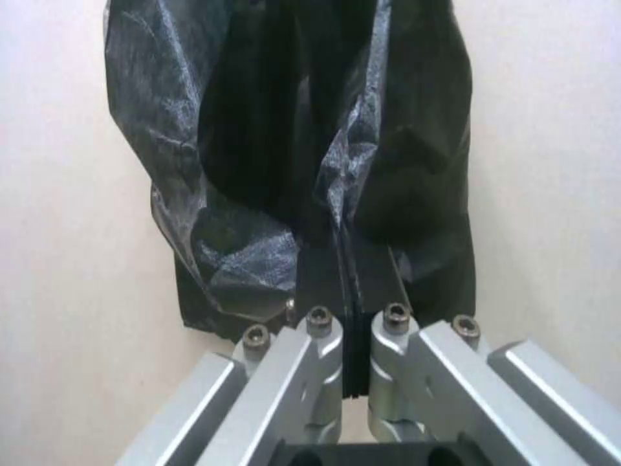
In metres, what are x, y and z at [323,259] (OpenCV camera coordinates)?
(0.004, 0.008, 0.124)

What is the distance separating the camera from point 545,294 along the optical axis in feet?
1.039

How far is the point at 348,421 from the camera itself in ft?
1.266

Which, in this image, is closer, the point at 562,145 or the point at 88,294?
the point at 562,145

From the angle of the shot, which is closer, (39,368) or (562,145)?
(562,145)

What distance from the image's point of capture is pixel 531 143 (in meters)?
0.308

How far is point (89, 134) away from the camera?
1.596ft

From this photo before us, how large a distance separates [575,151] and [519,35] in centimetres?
10.0

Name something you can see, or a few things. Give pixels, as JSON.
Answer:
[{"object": "bag", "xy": [259, 161]}]

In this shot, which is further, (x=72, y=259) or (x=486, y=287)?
(x=72, y=259)

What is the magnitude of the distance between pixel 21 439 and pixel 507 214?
86.1 cm

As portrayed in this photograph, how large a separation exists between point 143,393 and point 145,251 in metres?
0.169

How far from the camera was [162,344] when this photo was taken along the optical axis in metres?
0.469

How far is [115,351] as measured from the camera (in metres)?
0.500

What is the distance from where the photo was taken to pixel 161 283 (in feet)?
1.528

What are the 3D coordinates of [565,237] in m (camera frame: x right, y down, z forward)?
(0.248, 0.003, 0.307)

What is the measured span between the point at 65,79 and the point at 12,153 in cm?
16.5

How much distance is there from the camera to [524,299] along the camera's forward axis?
32.3 cm
